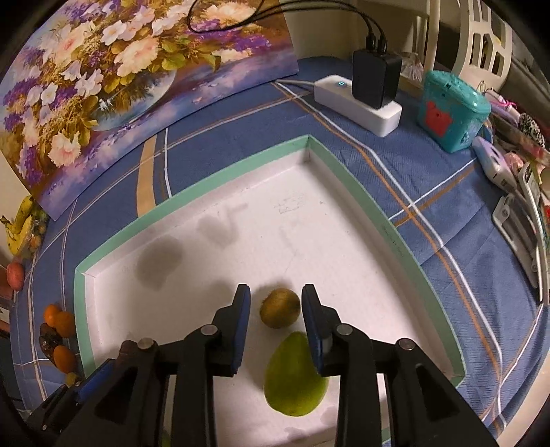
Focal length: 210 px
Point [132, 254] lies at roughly 19 centimetres from the camera.
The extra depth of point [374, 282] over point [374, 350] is 7 centimetres.
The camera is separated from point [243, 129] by 24 centimetres.
